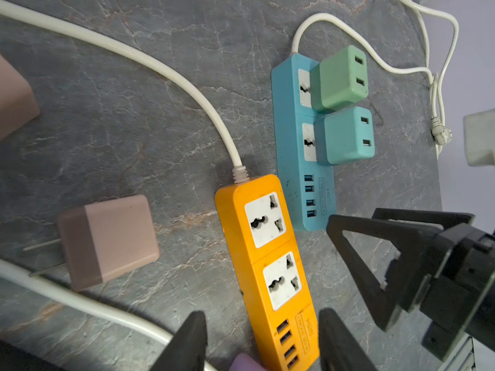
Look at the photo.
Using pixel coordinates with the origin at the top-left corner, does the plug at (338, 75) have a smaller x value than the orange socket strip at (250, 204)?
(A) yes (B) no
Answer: B
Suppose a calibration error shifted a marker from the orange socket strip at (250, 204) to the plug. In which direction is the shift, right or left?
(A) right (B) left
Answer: A
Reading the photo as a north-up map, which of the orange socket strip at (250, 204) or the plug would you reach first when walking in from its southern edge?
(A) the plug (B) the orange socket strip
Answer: B
